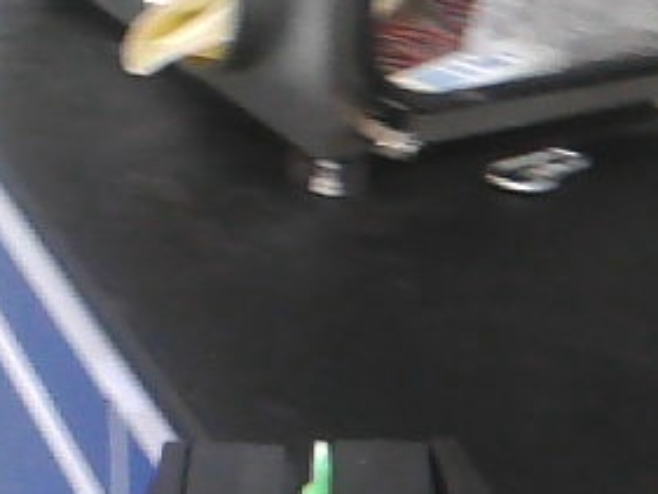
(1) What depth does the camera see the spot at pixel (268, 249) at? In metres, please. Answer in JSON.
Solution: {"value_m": 0.737}
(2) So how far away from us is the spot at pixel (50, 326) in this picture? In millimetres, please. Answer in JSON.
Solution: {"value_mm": 867}
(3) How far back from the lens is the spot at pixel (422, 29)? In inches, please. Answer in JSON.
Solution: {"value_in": 35.5}
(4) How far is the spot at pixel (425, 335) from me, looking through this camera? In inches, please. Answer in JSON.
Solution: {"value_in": 26.0}
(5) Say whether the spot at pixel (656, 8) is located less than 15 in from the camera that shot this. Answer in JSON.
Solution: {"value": false}
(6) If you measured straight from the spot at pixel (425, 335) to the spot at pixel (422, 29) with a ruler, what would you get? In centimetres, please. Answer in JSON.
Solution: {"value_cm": 32.8}
